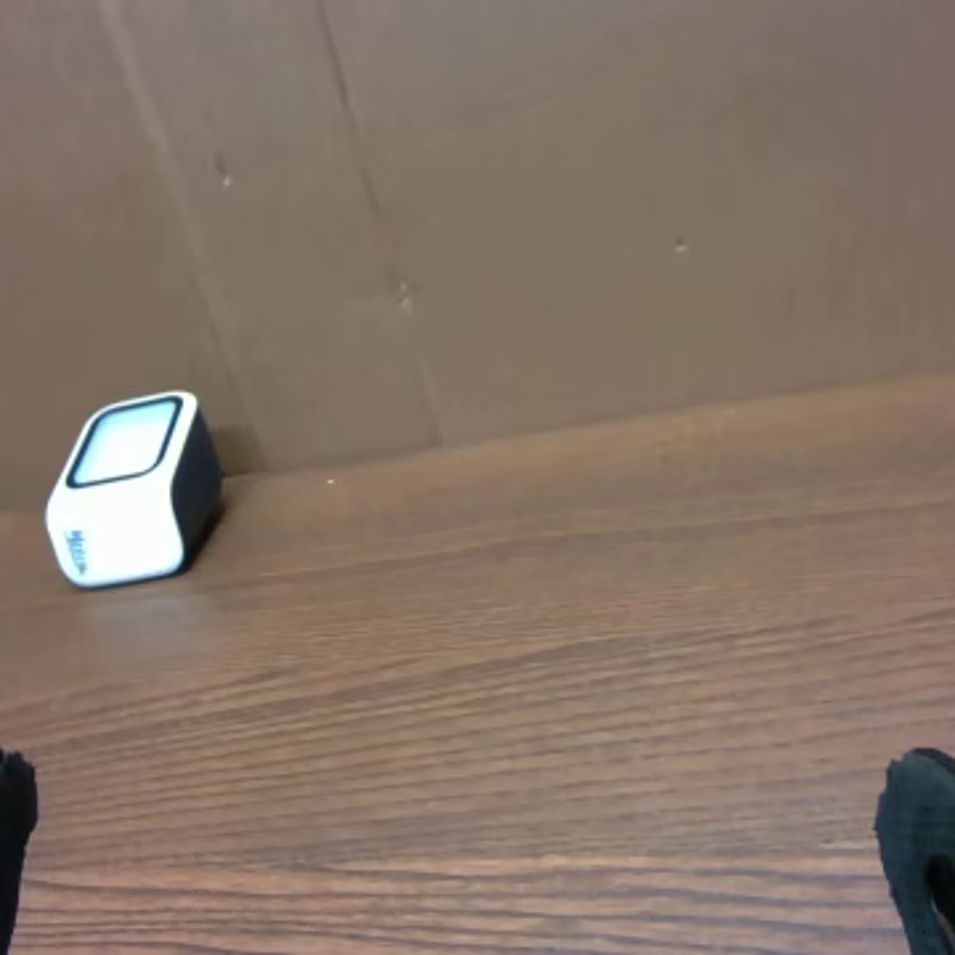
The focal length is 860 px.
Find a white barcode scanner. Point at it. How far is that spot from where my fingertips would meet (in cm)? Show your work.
Where the fingertips would meet: pixel (470, 789), depth: about 9.5 cm
White barcode scanner: pixel (136, 500), depth: about 54.9 cm
Forward = object depth - fingertip depth = 54.9 - 9.5 = 45.4 cm
Right of the fingertips: about -21.5 cm
Down from the fingertips: about -1.8 cm
Total distance = sqrt(forward^2 + right^2 + down^2) = sqrt(45.4^2 + (-21.5)^2 + (-1.8)^2) = 50.3 cm
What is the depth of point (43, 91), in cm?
58.7
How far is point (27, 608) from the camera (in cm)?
57.5
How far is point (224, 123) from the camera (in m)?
0.577
